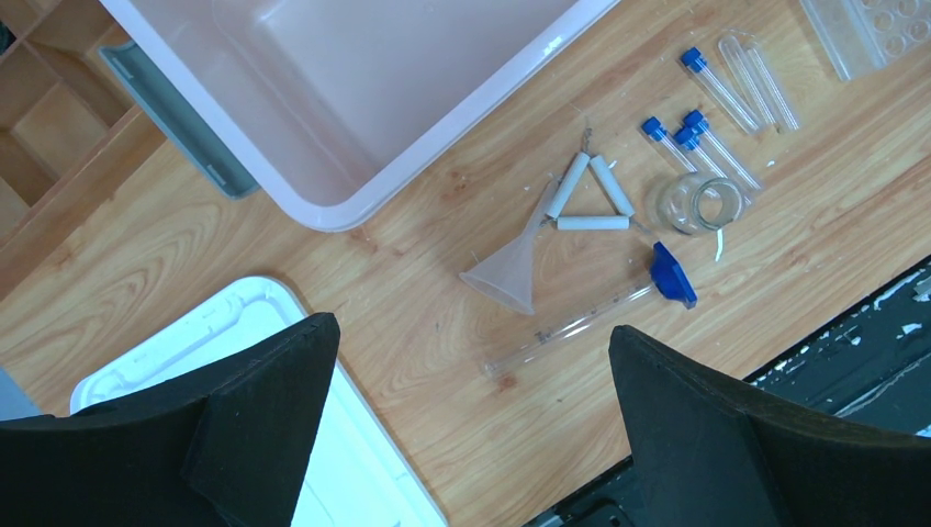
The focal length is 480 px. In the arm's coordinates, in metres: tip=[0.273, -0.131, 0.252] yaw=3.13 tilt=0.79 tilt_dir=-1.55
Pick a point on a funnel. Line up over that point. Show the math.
Funnel: at (498, 277)
Spot straight below the gripper: (483, 271)
Gap right in the image: about 0.012 m
Gap up in the image: about -0.004 m
Image right, in the arm's axes = (cos(yaw), sin(yaw)) = (cos(3.13), sin(3.13)) = (-1.000, 0.012)
Image up, in the arm's axes = (-sin(yaw), cos(yaw)) = (-0.012, -1.000)
Move = gap right * image right + gap up * image up = 0.012 * (-1.000, 0.012) + (-0.004) * (-0.012, -1.000) = (-0.012, 0.004) m
Target = tip + move = (0.273, -0.131) + (-0.012, 0.004) = (0.261, -0.127) m
Distance to move = sqrt((-0.012)^2 + 0.004^2) = 0.013 m
Lined up already (within 0.02 m)? 0.013 < 0.02, so yes
